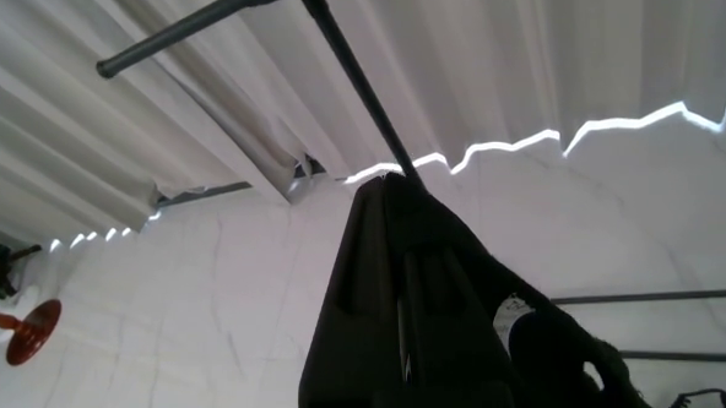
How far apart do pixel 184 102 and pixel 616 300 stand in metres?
1.590

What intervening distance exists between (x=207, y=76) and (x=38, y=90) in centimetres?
80.9

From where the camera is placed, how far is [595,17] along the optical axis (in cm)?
112.3

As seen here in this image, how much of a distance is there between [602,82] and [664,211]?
44.2 centimetres

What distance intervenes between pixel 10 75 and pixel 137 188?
85.2 centimetres

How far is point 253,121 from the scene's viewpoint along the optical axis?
5.493 feet

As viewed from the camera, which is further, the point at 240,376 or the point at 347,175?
the point at 347,175

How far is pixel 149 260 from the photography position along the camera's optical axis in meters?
2.153

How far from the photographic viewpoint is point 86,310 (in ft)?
7.086

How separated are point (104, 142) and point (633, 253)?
7.336 feet

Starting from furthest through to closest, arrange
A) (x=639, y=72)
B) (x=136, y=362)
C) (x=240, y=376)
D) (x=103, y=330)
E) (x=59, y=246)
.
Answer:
(x=59, y=246) → (x=103, y=330) → (x=136, y=362) → (x=240, y=376) → (x=639, y=72)

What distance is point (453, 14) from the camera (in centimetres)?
117.4

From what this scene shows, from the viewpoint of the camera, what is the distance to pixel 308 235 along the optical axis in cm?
174.9

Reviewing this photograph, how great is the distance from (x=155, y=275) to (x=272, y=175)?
0.870m

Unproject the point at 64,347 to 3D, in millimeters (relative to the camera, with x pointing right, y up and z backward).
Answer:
(-1595, -767, -2064)

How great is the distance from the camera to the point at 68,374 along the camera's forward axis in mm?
1935

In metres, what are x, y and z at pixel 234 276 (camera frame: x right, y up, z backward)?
(-0.586, -0.332, -1.809)

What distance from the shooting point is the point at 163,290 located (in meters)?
1.964

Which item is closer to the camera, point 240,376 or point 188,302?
point 240,376

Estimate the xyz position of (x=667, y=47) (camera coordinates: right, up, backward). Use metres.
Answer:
(0.884, 0.456, -1.164)

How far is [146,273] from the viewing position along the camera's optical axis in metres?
2.096

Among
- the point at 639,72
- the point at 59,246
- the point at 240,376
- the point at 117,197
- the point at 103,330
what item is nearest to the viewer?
the point at 639,72
